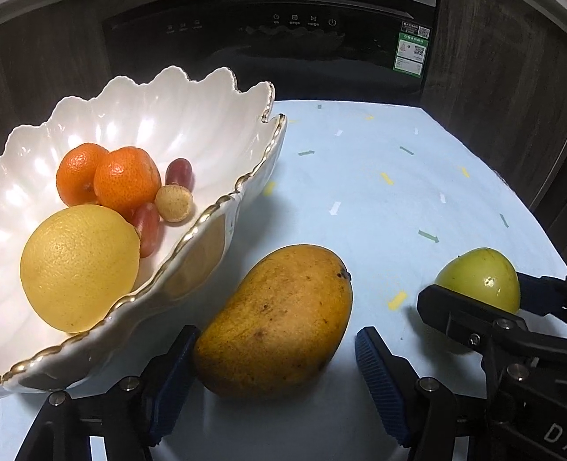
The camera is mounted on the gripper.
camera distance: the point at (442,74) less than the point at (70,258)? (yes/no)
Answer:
No.
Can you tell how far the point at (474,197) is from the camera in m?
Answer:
0.195 m.
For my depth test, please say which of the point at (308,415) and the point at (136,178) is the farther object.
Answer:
The point at (136,178).
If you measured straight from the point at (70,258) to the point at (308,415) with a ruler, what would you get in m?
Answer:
0.114 m.
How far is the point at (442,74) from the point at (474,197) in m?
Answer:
0.250 m.
